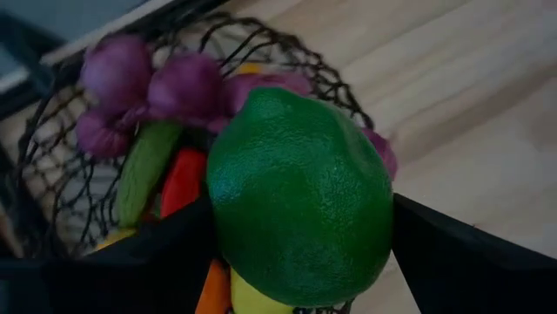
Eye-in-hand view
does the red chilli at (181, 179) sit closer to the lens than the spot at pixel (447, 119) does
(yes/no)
Yes

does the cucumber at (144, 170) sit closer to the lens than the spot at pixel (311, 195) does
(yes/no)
No

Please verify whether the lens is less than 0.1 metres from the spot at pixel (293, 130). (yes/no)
Yes

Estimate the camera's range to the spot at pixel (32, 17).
The depth is 32 centimetres.

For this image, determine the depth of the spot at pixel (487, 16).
The spot at pixel (487, 16) sits about 34 centimetres away.

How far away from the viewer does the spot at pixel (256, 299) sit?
Looks like 25 centimetres.

